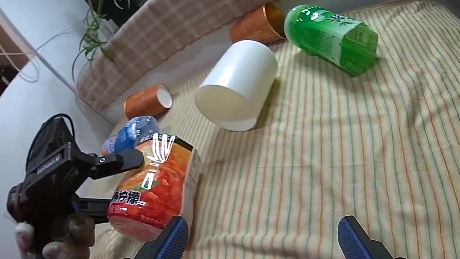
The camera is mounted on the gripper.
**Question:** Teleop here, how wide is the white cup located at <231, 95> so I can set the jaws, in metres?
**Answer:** ~0.065m.

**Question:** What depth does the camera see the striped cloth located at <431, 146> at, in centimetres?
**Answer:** ~13.6cm.

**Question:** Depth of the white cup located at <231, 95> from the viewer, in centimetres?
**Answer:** ~20.6cm.

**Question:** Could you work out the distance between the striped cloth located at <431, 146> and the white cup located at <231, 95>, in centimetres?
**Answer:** ~18.1cm.

